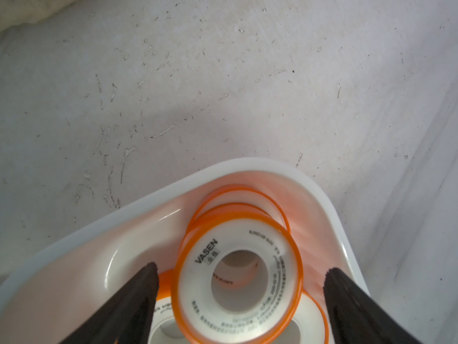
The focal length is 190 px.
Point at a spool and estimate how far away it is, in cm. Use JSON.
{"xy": [234, 227], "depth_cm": 10.1}
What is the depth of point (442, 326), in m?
0.197
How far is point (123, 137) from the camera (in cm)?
13.9
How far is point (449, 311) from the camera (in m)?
0.199
